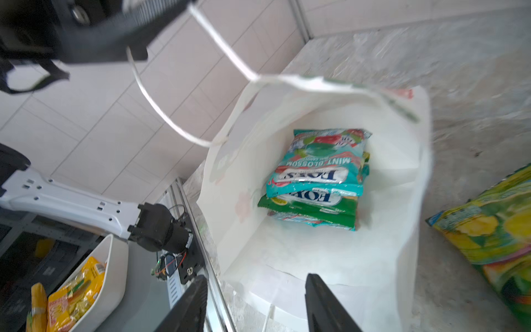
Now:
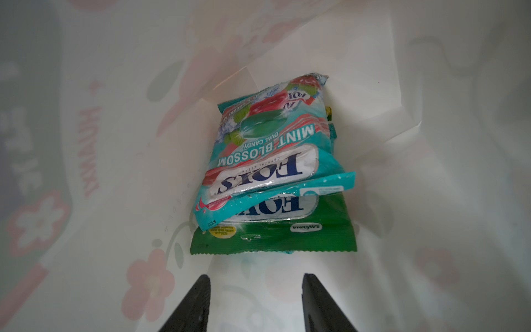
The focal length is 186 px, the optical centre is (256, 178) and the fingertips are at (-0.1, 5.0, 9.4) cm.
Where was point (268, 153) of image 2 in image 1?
[319, 166]
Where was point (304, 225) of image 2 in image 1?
[328, 210]
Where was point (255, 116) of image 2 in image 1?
[317, 144]
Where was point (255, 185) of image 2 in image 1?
[307, 179]
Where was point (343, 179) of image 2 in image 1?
[356, 187]
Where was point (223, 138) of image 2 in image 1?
[293, 150]
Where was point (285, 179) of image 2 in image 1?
[325, 180]
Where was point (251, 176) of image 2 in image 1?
[306, 174]
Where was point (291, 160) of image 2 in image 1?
[331, 172]
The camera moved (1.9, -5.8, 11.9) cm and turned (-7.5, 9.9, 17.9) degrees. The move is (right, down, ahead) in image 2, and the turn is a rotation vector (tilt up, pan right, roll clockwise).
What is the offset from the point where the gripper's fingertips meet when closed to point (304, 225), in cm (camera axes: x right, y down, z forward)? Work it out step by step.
Match in image 1: (328, 210)
Lens distortion: small
Without the rotation = (328, 210) rotated by (7.5, -9.9, -17.9) degrees = (295, 167)
Shift in y = 167 - 225 = -58 px
Pixels from centre = 167 - 178 = -11 px
Depth = (focal length * move down - pixels from centre * move ahead) / shift = (186 * (-5.8) - (-11) * 11.9) / (-58) = (-1078.8 - (-130.9)) / (-58) = -947.9 / (-58) = 16.3 cm
Right of the camera: about 4.3 cm
Down from the camera: about 3.9 cm
Offset = (right, down, depth) - fingertips = (4.3, 3.9, 16.3) - (-0.1, 5.0, 9.4) = (4.4, -1.1, 6.9) cm
If I closed now, would that point be between the fingertips? no
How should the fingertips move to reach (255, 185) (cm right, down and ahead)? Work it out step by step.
Match in image 1: (307, 179)
Lens distortion: small
Without the rotation = (307, 179) rotated by (7.5, -9.9, -17.9) degrees = (269, 145)
Shift in y = 145 - 185 = -40 px
Pixels from centre = 145 - 178 = -33 px
Depth = (focal length * move down - pixels from centre * move ahead) / shift = (186 * (-5.8) - (-33) * 11.9) / (-40) = (-1078.8 - (-392.7)) / (-40) = -686.1 / (-40) = 17.2 cm
Right of the camera = (x - centre x) * depth / focal length = (255 - 256) * 17.2 / 186 = -0.1 cm
Down from the camera = (y - centre y) * depth / focal length = (185 - 178) * 17.2 / 186 = 0.6 cm
Offset = (right, down, depth) - fingertips = (-0.1, 0.6, 17.2) - (-0.1, 5.0, 9.4) = (0.0, -4.4, 7.8) cm
If I closed now, would that point be between the fingertips? no
